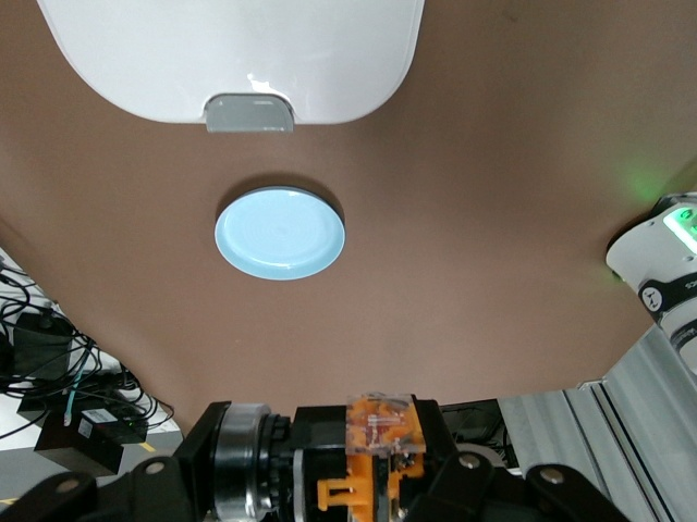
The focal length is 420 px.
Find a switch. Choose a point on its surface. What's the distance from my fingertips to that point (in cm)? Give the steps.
Where the fingertips would meet: pixel (322, 416), depth ~ 16.4 cm
Switch: pixel (251, 113), depth ~ 31.4 cm
Forward = object depth - fingertip depth = 31.4 - 16.4 = 15.0 cm
Right of the fingertips ~ -6.4 cm
Down from the fingertips ~ -17.1 cm
Distance = sqrt(forward**2 + right**2 + down**2) = sqrt(15.0**2 + (-6.4)**2 + (-17.1)**2) = 23.6 cm
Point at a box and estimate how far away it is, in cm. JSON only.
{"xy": [234, 56], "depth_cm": 28.6}
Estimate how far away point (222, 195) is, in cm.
57.2
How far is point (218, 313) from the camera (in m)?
0.78
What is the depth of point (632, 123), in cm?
54.6
